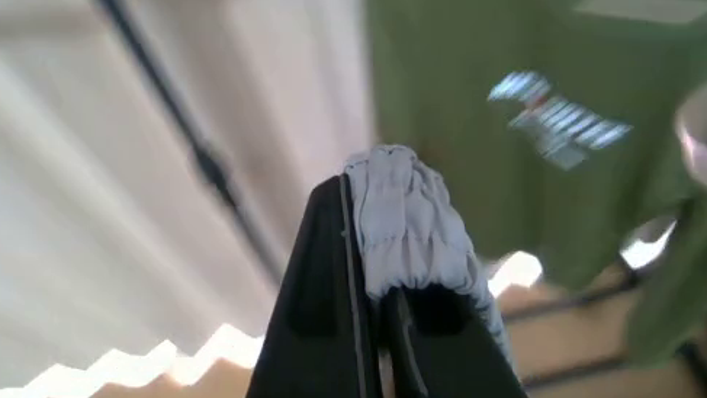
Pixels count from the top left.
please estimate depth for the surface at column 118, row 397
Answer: approx. 135.3 centimeters
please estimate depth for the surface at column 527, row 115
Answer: approx. 57.1 centimeters
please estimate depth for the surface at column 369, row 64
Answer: approx. 63.6 centimeters
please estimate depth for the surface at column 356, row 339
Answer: approx. 8.1 centimeters
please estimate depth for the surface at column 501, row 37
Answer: approx. 51.1 centimeters
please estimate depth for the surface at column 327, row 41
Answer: approx. 63.2 centimeters
